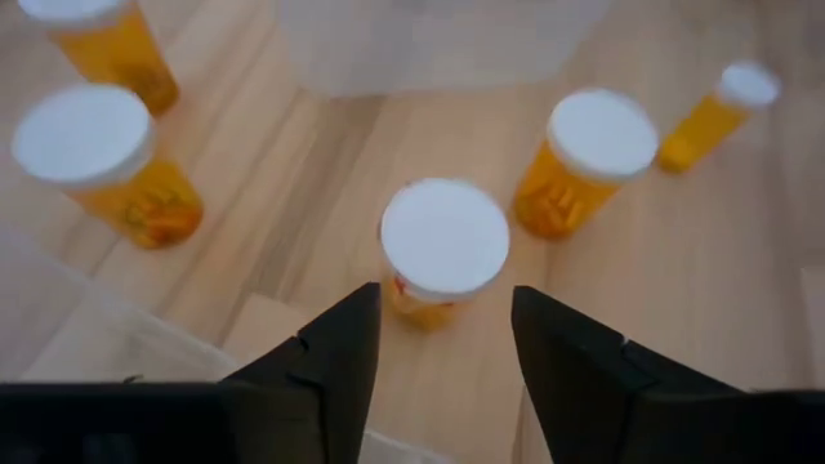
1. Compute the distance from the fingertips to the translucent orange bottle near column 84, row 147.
That's about 14.2 cm.
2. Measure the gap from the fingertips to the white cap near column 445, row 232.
It's 3.7 cm.
